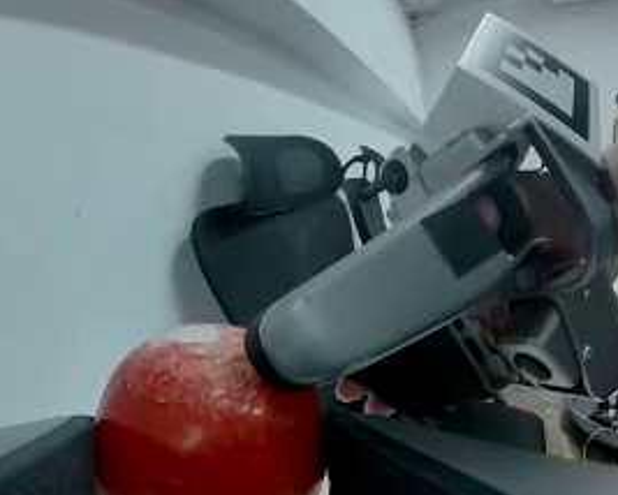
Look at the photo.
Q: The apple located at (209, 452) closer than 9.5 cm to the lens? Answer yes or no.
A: yes
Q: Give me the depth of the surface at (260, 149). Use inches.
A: 27.7
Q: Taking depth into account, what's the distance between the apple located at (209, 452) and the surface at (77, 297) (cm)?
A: 45.1
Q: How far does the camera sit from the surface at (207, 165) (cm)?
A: 68.4
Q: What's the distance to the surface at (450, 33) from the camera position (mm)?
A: 3990
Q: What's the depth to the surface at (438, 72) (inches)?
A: 162.6
